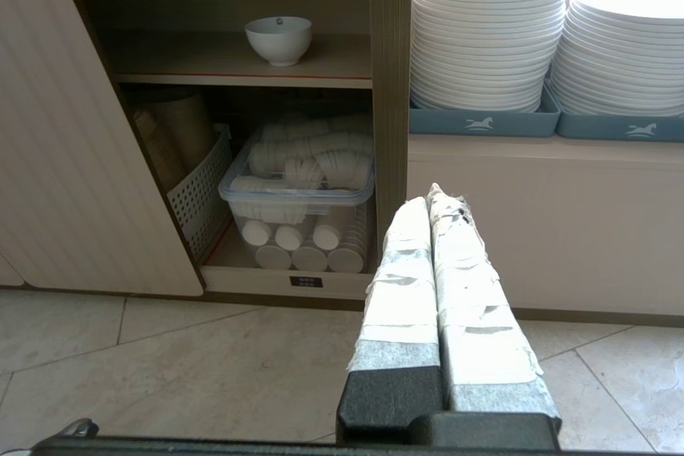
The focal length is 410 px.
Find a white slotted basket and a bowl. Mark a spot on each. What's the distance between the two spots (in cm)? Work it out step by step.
White slotted basket: pixel (201, 209), depth ≈ 93.9 cm
Bowl: pixel (282, 49), depth ≈ 70.6 cm
Gap across the image ≈ 36.8 cm
Depth gap = 93.9 − 70.6 = 23.3 cm
Distance = √(gap across the image² + depth gap²) = √(36.8² + 23.3²) = 43.6 cm
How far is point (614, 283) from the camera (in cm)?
82.7
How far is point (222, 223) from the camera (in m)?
1.048
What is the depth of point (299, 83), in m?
0.700
